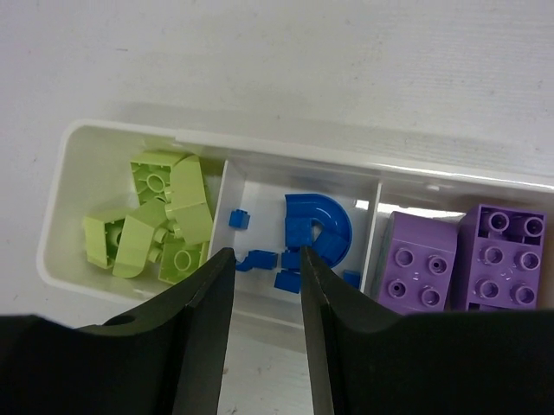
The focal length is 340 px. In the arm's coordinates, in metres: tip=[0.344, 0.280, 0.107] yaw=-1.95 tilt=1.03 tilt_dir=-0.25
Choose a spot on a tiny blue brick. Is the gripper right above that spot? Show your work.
Tiny blue brick: pixel (287, 280)
Spot straight below the gripper: (291, 255)
Error right in the picture ≈ -0.003 m
Error up in the picture ≈ -0.015 m
Picture right, in the arm's axes = (cos(yaw), sin(yaw)) = (cos(-1.95), sin(-1.95)) = (-0.370, -0.929)
Picture up, in the arm's axes = (-sin(yaw), cos(yaw)) = (0.929, -0.370)
Move = error right · picture right + error up · picture up = -0.003 · (-0.370, -0.929) + (-0.015) · (0.929, -0.370) = (-0.013, 0.008) m
Goal = tip + move = (0.344, 0.280) + (-0.013, 0.008) = (0.331, 0.288) m
Length of the move = √((-0.013)² + 0.008²) = 0.015 m
Lined up (within 0.02 m)? 0.015 < 0.02, so yes
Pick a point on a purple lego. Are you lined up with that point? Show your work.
Purple lego: pixel (500, 239)
Spot straight below the gripper: (291, 255)
Error right in the picture ≈ 0.105 m
Error up in the picture ≈ 0.005 m
Picture right, in the arm's axes = (cos(yaw), sin(yaw)) = (cos(-1.95), sin(-1.95)) = (-0.370, -0.929)
Picture up, in the arm's axes = (-sin(yaw), cos(yaw)) = (0.929, -0.370)
Move = error right · picture right + error up · picture up = 0.105 · (-0.370, -0.929) + 0.005 · (0.929, -0.370) = (-0.034, -0.099) m
Goal = tip + move = (0.344, 0.280) + (-0.034, -0.099) = (0.310, 0.181) m
Length of the move = √((-0.034)² + (-0.099)²) = 0.105 m
Lined up (within 0.02 m)? 0.105 ≥ 0.02, so no
